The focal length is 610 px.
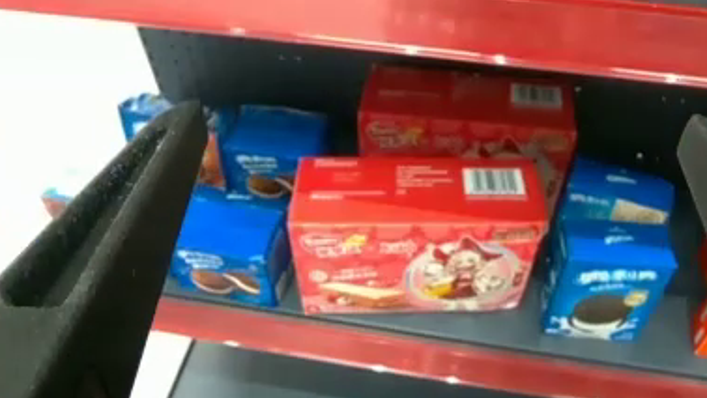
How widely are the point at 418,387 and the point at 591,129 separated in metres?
0.503

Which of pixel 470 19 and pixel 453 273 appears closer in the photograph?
pixel 470 19

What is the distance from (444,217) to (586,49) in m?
0.251

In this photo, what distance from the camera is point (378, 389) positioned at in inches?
39.20

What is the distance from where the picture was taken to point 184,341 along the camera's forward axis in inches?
41.88

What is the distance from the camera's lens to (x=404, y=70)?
0.671 meters

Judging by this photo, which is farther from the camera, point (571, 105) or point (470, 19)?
point (571, 105)

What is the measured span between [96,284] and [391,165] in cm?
50.7

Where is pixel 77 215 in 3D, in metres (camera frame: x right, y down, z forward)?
(-0.041, 0.002, 0.095)

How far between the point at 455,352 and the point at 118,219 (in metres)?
0.571

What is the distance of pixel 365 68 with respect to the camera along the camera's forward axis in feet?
2.455

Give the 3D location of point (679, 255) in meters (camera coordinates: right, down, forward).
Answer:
(0.361, 0.062, 0.668)

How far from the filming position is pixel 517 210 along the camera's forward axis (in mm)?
540

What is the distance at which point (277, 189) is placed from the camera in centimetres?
71.7

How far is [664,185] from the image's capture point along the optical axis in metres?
0.571

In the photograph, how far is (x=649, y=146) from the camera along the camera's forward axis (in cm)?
71.5

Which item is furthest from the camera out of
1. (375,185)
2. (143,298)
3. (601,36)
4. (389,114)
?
(389,114)

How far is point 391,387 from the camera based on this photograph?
0.994 meters

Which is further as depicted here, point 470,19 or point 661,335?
point 661,335

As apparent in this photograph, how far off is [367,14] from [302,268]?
1.040 feet

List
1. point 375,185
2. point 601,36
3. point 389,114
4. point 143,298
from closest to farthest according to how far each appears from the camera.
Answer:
point 143,298, point 601,36, point 375,185, point 389,114

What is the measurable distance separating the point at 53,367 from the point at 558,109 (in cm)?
61.1

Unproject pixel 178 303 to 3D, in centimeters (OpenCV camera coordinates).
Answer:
(-18.6, 11.1, 67.9)
